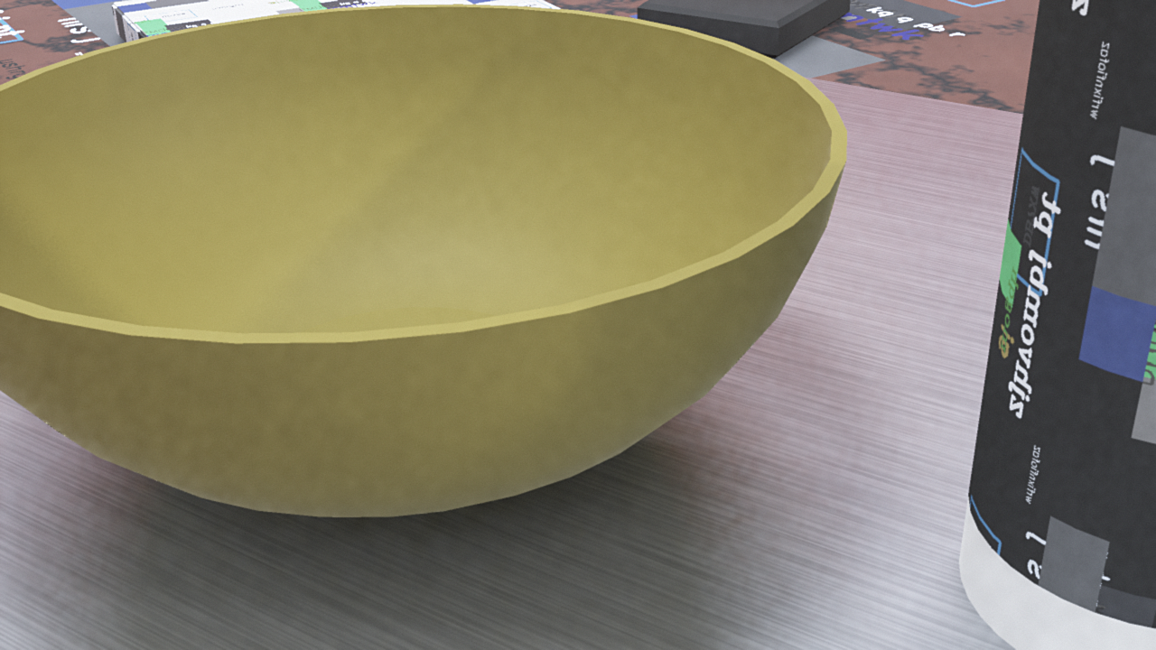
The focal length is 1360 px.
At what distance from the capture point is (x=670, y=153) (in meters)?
0.335

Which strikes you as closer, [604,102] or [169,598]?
[169,598]

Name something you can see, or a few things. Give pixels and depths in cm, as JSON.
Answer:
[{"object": "bowl", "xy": [395, 230], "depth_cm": 35.4}]

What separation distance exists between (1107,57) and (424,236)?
0.203 meters

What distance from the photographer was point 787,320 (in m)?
0.337

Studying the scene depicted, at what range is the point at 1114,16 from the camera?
0.181 metres

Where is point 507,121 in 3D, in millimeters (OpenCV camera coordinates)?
(-19, -54, 358)

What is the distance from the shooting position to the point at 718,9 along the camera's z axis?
54.8 cm

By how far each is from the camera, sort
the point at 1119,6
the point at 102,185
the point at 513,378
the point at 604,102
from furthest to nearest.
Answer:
the point at 604,102 → the point at 102,185 → the point at 513,378 → the point at 1119,6

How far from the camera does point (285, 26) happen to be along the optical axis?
350 mm

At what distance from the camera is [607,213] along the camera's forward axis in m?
0.342

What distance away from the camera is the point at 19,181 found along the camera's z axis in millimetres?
300

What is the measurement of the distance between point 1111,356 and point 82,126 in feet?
0.771

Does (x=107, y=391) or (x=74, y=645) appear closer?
(x=107, y=391)

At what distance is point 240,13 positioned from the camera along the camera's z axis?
55.4 centimetres

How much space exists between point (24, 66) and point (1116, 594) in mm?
475

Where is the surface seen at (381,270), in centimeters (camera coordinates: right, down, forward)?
(-5.0, -1.4, 34.8)
